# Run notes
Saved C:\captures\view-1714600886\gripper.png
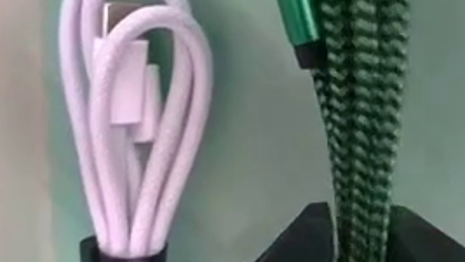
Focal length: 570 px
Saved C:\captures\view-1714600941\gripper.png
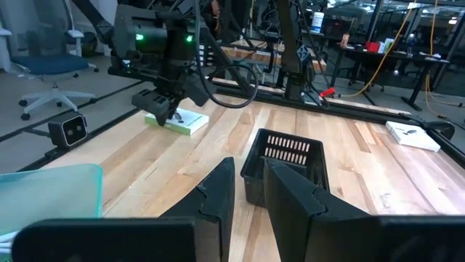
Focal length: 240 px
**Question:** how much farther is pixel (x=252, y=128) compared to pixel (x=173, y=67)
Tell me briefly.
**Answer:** Just about 155 mm.

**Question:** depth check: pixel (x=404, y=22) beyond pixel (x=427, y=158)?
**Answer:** Yes.

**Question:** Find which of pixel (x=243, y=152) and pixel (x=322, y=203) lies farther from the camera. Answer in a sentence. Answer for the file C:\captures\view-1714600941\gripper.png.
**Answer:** I'd go with pixel (x=243, y=152).

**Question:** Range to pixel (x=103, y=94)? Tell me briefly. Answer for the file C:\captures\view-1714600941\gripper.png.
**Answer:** Somewhere near 2887 mm.

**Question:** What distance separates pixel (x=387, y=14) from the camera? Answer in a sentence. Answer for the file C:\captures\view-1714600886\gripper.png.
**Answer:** The camera is 86 mm from pixel (x=387, y=14).

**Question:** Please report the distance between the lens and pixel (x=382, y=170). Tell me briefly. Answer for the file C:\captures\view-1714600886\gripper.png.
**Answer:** Roughly 90 mm.

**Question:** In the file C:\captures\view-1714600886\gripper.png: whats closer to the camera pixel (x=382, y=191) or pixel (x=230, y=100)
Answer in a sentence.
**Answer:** The nearer one is pixel (x=382, y=191).

